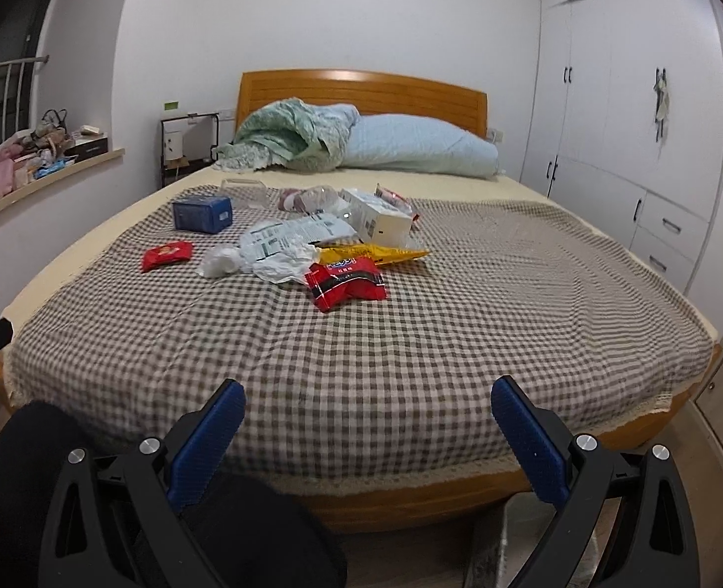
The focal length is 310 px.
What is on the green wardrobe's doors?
The wardrobe is white, not green, and its doors have dark handles.
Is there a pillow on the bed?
Yes, there is
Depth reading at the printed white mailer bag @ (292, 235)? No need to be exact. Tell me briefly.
That's 44 cm.
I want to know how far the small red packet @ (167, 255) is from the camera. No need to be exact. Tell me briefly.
42 cm or so.
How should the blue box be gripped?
Gently, by its opposite sides
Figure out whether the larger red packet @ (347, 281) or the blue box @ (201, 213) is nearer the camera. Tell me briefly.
It looks like the larger red packet is nearer.
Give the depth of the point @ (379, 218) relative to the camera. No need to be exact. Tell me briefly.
Its depth is about 51 cm.
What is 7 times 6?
42
